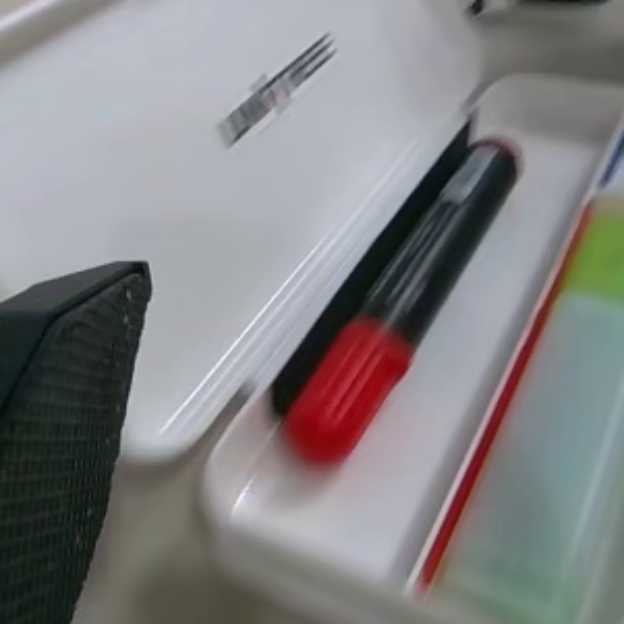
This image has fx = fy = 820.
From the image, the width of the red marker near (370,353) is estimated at 0.02 m.
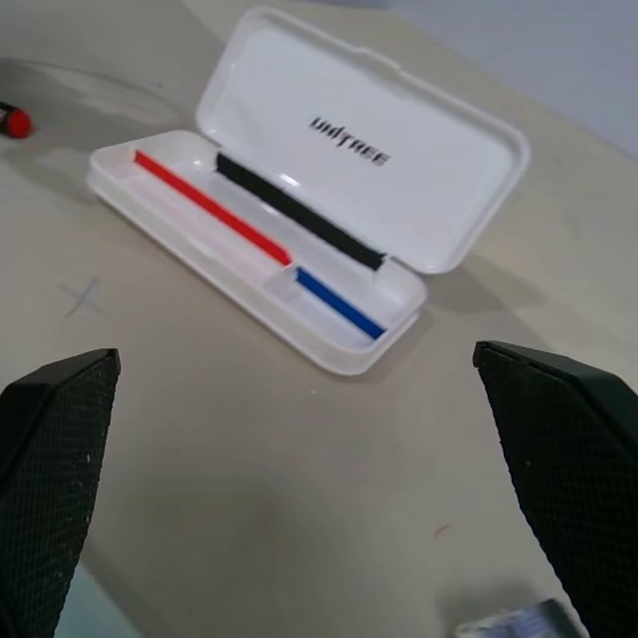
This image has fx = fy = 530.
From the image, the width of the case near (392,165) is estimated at 0.19 m.
